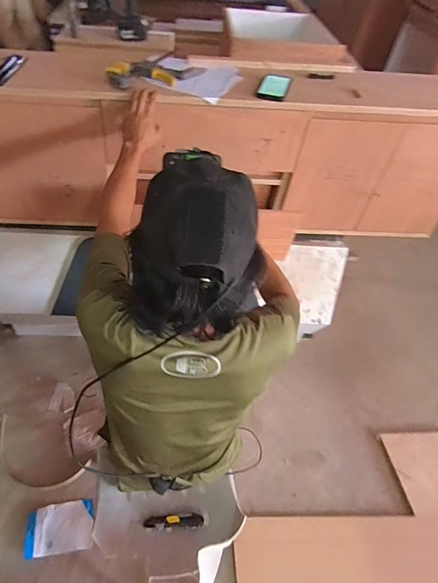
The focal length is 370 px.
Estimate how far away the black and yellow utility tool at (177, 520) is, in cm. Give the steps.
Edges: (144, 521), (205, 520)
Actual size across the line of sight ≈ 16.0 cm
Size in pixels = √((205 - 144)² + (521 - 520)²) = 61 px
Distance = focal length × actual size / size in pixels = 370 × 16.0 / 61 = 97.0 cm
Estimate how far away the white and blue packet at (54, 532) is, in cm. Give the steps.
Edges: (24, 535), (93, 523)
Actual size across the line of sight ≈ 24.2 cm
Size in pixels = √((93 - 24)² + (535 - 523)²) = 70 px
Distance = focal length × actual size / size in pixels = 370 × 24.2 / 70 = 127.9 cm
